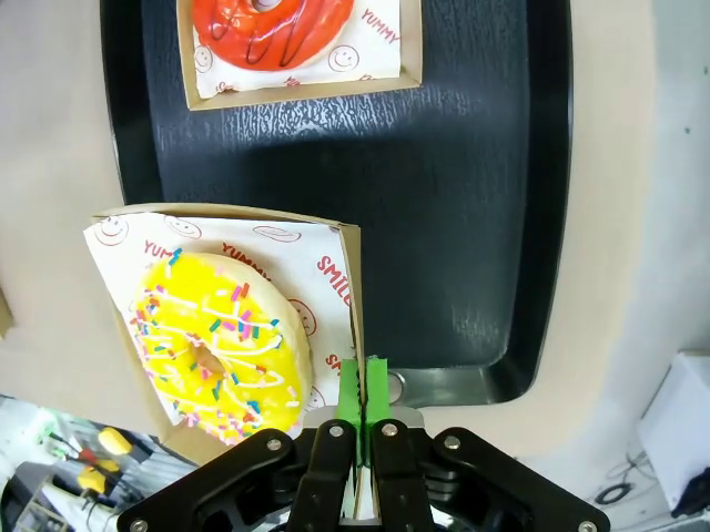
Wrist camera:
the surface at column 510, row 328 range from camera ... 288 mm
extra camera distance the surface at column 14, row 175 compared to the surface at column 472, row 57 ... 67 mm
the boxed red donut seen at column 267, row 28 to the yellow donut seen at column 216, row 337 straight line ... 152 mm
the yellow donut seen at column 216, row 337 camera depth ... 144 mm
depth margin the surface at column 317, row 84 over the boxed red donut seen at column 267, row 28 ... 34 mm
